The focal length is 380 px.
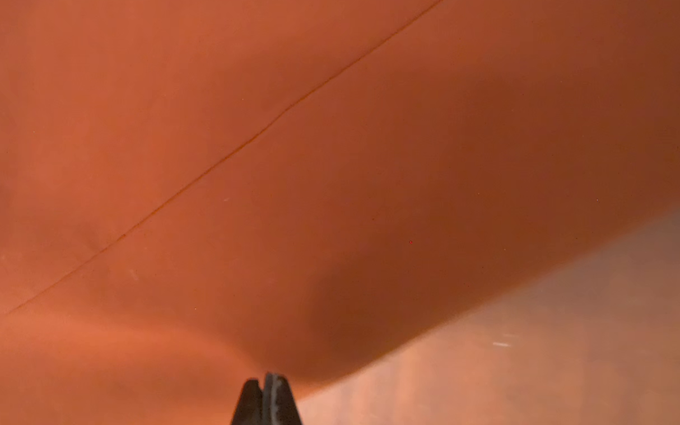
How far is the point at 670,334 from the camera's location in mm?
157

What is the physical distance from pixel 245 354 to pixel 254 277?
0.029 meters

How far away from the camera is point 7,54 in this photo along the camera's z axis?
0.103 m

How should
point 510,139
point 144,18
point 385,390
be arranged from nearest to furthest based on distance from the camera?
1. point 144,18
2. point 510,139
3. point 385,390

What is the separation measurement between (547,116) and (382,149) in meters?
0.052

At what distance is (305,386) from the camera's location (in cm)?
14.6

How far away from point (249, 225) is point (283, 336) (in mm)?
42

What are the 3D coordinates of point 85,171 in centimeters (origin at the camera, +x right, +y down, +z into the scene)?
(-8.4, -1.3, 11.1)

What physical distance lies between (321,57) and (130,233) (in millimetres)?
82

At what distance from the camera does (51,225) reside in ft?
0.369

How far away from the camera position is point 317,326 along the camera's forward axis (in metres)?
0.139

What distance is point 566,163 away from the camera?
0.136 m

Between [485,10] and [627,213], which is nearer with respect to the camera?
[485,10]

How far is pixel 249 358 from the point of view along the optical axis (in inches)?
5.46

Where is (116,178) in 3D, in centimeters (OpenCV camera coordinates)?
(-7.4, -1.0, 11.3)

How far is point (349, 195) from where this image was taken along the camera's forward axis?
0.417ft

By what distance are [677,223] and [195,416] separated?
0.594ft

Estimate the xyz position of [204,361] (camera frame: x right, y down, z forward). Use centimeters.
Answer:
(-5.1, 5.1, 13.5)

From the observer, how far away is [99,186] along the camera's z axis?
11.3cm

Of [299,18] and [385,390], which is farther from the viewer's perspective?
[385,390]

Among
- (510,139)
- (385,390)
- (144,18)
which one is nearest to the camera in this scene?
(144,18)

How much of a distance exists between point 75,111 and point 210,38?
0.050 meters
